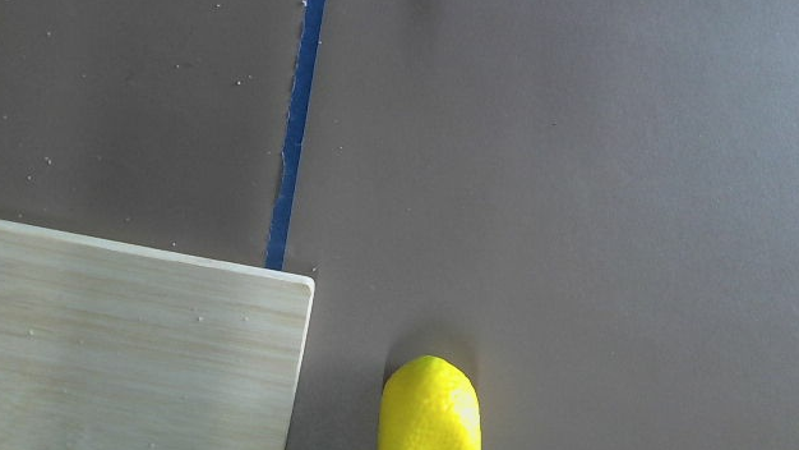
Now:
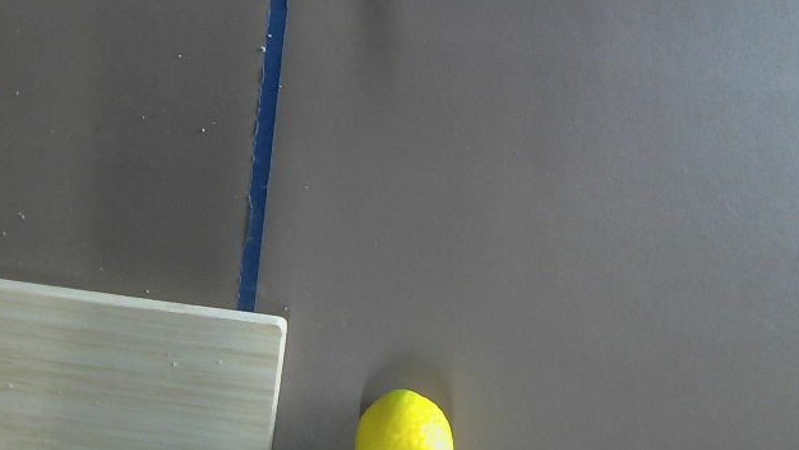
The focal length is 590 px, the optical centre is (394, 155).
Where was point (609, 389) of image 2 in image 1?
[634, 366]
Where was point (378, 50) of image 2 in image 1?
[422, 11]
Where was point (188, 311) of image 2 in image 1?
[215, 266]
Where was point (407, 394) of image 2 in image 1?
[436, 360]
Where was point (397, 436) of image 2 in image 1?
[426, 401]
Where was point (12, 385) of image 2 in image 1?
[32, 332]
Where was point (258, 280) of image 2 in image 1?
[287, 239]
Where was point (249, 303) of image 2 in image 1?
[277, 262]
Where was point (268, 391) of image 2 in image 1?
[293, 351]
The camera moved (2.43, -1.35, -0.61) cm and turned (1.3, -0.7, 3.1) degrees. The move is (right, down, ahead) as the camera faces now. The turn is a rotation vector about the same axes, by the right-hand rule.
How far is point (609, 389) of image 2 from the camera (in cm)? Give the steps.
In image 1: (634, 366)
Lens distortion: small
Without the rotation = (634, 366) rotated by (-1.3, 0.7, -3.1) degrees = (656, 369)
Parallax in x = 656 - 609 = 47 px
Pixels from centre = 656 - 394 = 262 px
Depth = (focal length · move right - pixels from centre · move ahead) / parallax = (590 · 2.43 - 262 · (-0.61)) / 47 = (1433.7 - (-159.82)) / 47 = 1593.52 / 47 = 33.9 cm
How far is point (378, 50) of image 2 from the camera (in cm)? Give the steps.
In image 1: (422, 11)
Lens distortion: small
Without the rotation = (422, 11) rotated by (-1.3, 0.7, -3.1) degrees = (422, 24)
Parallax in x = 422 - 378 = 44 px
Pixels from centre = 422 - 394 = 28 px
Depth = (focal length · move right - pixels from centre · move ahead) / parallax = (590 · 2.43 - 28 · (-0.61)) / 44 = (1433.7 - (-17.08)) / 44 = 1450.78 / 44 = 33.0 cm
